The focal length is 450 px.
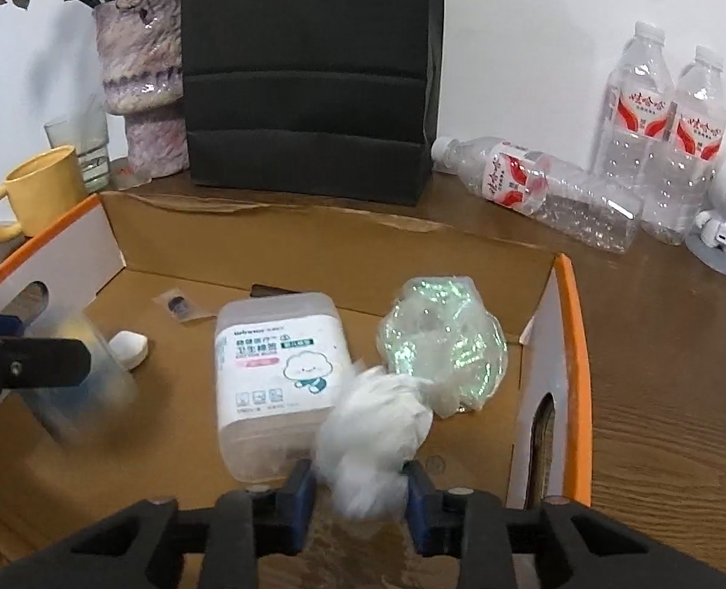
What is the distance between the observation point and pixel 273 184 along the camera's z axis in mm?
452

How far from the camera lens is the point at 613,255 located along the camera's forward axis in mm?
377

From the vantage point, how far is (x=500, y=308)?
0.847ft

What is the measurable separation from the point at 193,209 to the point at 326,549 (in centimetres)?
22.7

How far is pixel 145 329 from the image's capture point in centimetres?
27.8

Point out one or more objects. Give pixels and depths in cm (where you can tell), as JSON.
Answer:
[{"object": "small sachet", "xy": [178, 307], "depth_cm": 28.2}, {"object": "blurred blue-yellow packet", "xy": [97, 398]}, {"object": "white cotton-swab pack", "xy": [277, 370], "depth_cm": 19.0}, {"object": "shiny green bag", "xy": [442, 340], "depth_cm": 19.9}, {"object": "white crumpled plastic wad", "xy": [376, 436], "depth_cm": 12.3}]

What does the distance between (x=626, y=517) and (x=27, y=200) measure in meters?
0.59

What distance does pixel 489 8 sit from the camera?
0.39 metres

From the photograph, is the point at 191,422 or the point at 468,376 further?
the point at 191,422

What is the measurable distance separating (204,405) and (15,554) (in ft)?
0.45

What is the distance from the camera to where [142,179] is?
50.1cm

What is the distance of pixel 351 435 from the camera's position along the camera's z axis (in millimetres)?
123

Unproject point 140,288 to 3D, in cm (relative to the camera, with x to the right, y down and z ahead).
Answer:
(-17.0, -0.9, 31.5)

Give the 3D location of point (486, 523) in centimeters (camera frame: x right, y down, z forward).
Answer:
(2.4, 4.3, 7.5)

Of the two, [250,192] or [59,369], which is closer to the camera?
[59,369]

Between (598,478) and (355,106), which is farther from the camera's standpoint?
(355,106)

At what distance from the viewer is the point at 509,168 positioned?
15.77 inches
